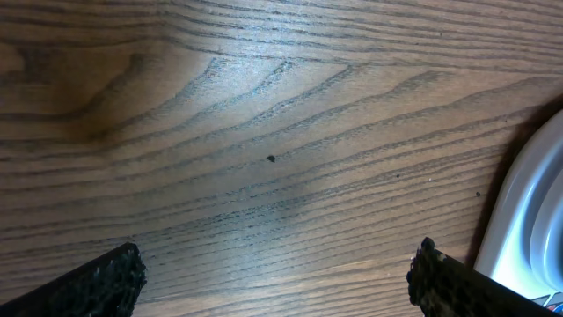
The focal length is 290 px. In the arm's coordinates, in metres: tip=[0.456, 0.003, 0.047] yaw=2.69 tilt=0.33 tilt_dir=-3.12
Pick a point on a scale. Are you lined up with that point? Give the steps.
Scale: pixel (521, 252)
Going straight down, the gripper lands at: (249, 194)
Gap right in the image ≈ 0.183 m
Gap up in the image ≈ -0.057 m
Image right, in the arm's axes = (cos(yaw), sin(yaw)) = (cos(2.69), sin(2.69)) = (-0.900, 0.436)
Image up, in the arm's axes = (-sin(yaw), cos(yaw)) = (-0.436, -0.900)
Move = gap right · image right + gap up · image up = 0.183 · (-0.900, 0.436) + (-0.057) · (-0.436, -0.900) = (-0.140, 0.131) m
New position = tip + move = (0.456, 0.003) + (-0.140, 0.131) = (0.316, 0.134) m
Distance to move = √((-0.140)² + 0.131²) = 0.192 m
Lined up (within 0.02 m)? 0.192 ≥ 0.02, so no
